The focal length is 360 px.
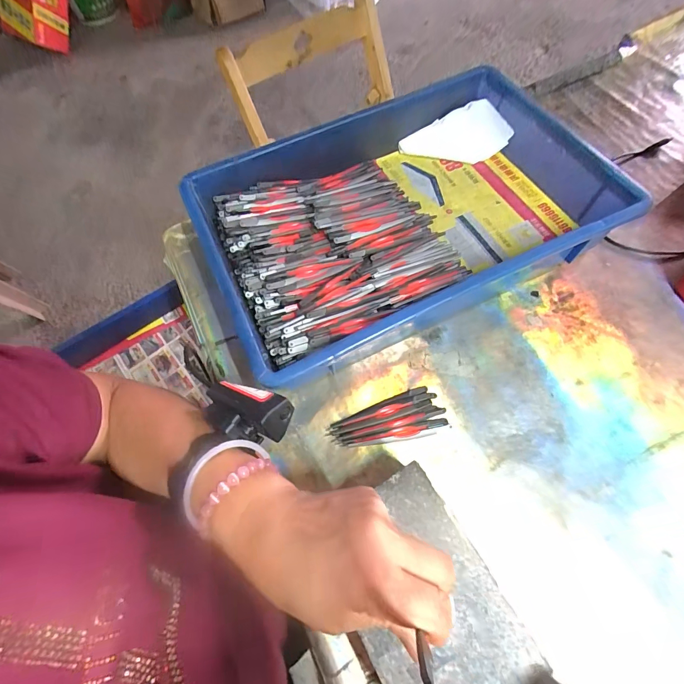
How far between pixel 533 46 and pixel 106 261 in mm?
1951

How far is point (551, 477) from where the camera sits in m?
0.324

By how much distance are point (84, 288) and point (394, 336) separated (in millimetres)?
1167

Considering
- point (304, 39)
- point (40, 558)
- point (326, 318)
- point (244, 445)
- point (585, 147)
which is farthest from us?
point (304, 39)

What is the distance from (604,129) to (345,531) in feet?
2.135

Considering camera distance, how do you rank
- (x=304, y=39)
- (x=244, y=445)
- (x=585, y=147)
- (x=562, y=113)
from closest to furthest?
(x=244, y=445), (x=585, y=147), (x=562, y=113), (x=304, y=39)

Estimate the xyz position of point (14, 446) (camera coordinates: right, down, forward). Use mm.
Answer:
(-196, 63, 216)

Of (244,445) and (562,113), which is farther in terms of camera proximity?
(562,113)

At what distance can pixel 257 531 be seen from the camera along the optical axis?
8.07 inches

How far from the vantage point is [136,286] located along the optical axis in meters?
1.150

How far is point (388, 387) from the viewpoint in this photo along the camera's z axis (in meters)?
0.375

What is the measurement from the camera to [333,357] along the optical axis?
0.316m

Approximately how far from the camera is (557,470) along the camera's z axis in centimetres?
32.5

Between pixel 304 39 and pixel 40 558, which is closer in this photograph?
pixel 40 558

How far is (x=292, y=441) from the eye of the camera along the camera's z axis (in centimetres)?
35.5

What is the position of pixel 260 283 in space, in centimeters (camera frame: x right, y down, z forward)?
(-8.3, -6.0, 36.8)

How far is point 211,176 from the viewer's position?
0.434 m

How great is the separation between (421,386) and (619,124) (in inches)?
20.19

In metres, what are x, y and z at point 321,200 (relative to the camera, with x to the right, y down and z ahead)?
(-0.024, -0.165, 0.420)

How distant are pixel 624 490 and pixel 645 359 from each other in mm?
138

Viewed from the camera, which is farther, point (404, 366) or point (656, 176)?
point (656, 176)

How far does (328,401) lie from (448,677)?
0.732 feet

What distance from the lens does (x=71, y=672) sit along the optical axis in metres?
0.177
